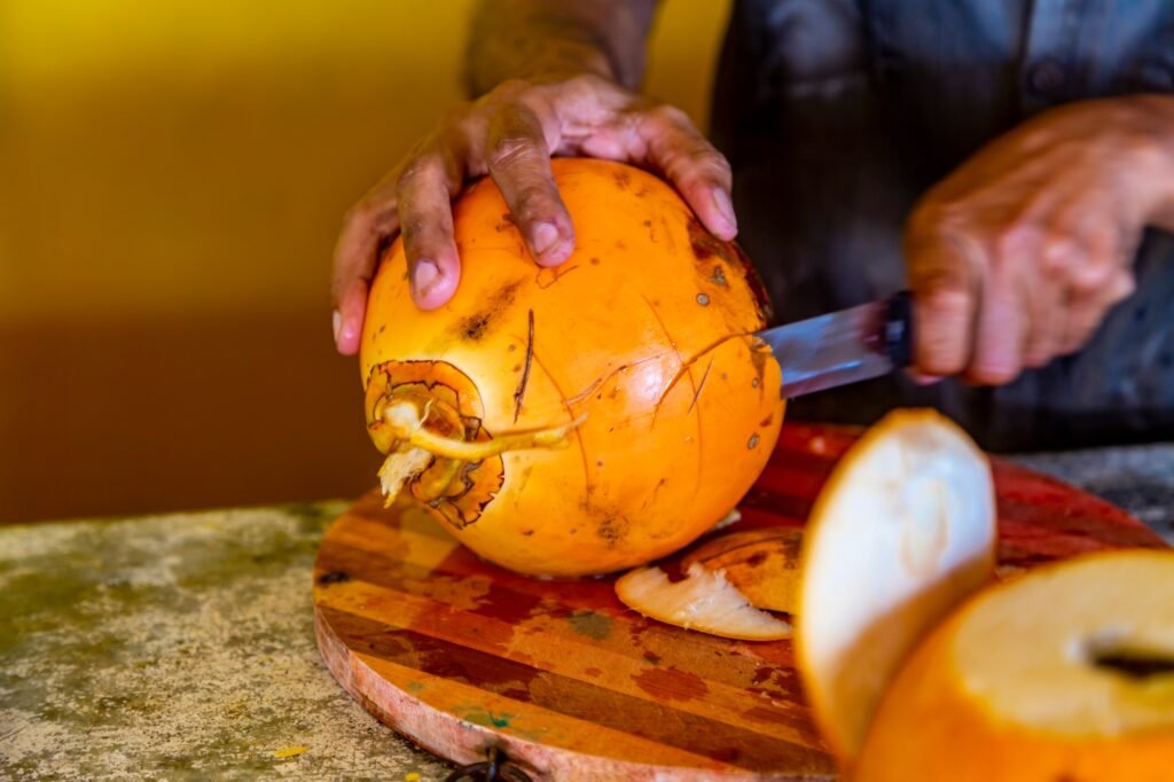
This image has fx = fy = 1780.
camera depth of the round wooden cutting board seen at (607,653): 0.73 m
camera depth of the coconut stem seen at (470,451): 0.70 m
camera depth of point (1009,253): 0.77 m
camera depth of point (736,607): 0.75 m
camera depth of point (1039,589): 0.55 m
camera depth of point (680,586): 0.76 m
